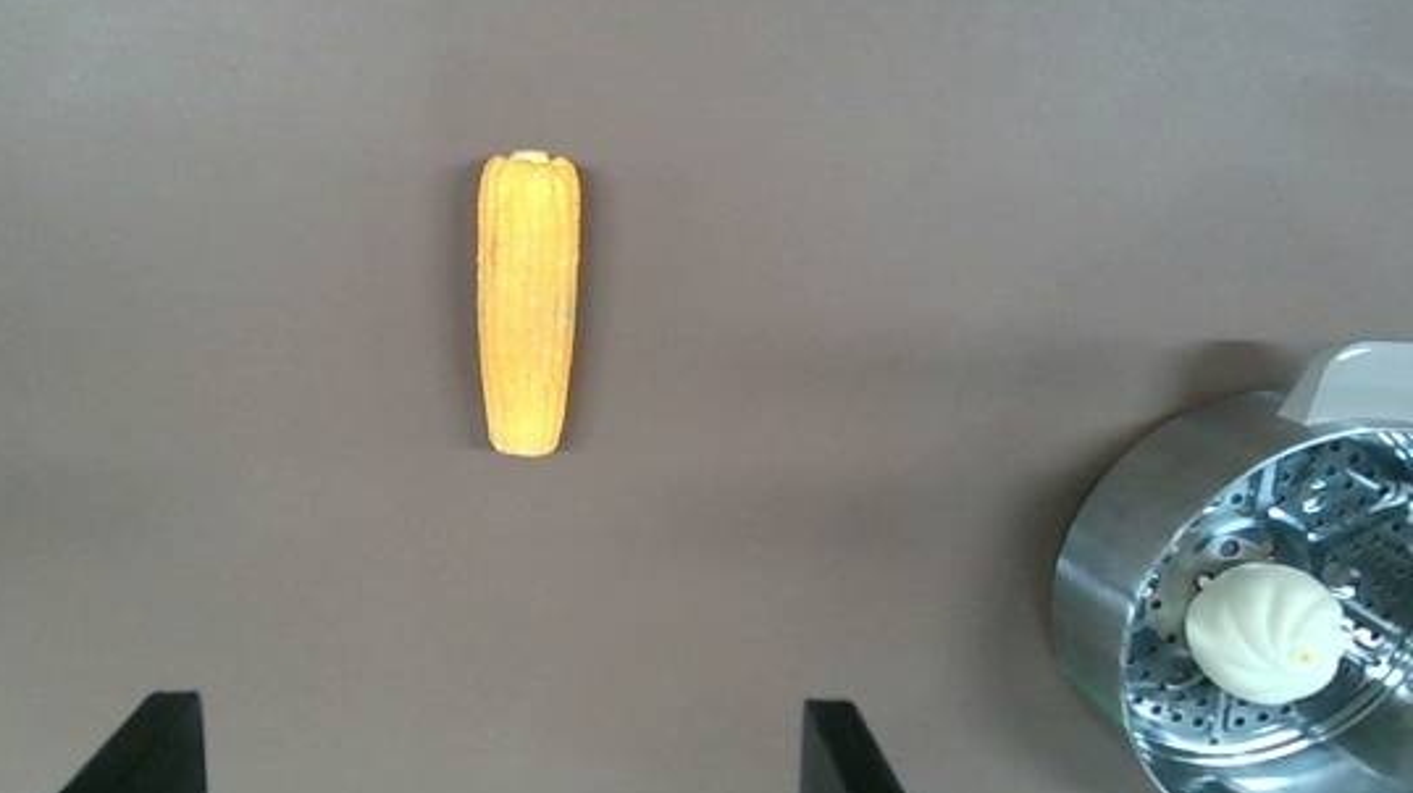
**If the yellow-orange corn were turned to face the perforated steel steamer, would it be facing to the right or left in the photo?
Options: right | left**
right

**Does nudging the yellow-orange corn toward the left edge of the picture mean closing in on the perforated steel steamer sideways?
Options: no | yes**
no

